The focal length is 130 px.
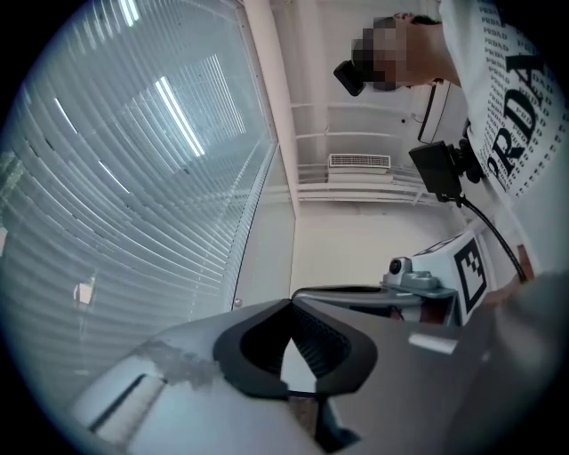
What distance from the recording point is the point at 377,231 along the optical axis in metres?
1.74

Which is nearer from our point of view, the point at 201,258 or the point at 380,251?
the point at 201,258

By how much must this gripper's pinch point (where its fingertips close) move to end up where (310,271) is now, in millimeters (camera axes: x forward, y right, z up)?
(1505, 301, -492)

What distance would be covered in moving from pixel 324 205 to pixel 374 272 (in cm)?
124.7

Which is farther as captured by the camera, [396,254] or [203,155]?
[396,254]

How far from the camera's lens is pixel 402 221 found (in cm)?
172.3

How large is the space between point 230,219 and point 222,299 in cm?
27.4

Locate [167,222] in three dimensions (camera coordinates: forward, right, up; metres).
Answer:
(0.219, -0.239, 0.011)

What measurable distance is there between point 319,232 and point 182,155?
1.82 meters

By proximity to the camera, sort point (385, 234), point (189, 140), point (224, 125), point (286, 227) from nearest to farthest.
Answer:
1. point (189, 140)
2. point (224, 125)
3. point (286, 227)
4. point (385, 234)

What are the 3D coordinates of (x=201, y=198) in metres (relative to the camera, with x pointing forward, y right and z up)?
(0.313, -0.221, 0.077)

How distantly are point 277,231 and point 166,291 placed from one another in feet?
2.68

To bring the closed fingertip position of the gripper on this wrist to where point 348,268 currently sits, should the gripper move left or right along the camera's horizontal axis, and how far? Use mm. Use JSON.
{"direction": "right", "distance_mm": 785}

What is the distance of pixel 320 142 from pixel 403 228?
5.807 ft

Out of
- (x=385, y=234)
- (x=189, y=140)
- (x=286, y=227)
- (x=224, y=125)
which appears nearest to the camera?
(x=189, y=140)

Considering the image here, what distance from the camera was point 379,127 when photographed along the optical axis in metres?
1.29

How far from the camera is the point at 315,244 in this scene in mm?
1797

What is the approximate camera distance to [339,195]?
1.81m

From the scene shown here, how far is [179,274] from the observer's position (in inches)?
9.58

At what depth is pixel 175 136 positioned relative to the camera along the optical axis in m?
0.21

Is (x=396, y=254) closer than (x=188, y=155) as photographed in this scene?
No

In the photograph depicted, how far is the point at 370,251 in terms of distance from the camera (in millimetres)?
1621

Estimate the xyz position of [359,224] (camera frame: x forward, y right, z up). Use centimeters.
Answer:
(186.2, 110.2, 5.3)

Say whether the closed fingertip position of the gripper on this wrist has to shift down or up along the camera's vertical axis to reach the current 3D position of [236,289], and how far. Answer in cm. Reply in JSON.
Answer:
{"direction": "down", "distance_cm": 16.4}

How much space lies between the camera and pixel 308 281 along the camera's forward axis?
5.104 feet

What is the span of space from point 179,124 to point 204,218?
0.24 m

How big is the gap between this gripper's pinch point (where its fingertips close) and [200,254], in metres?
0.31
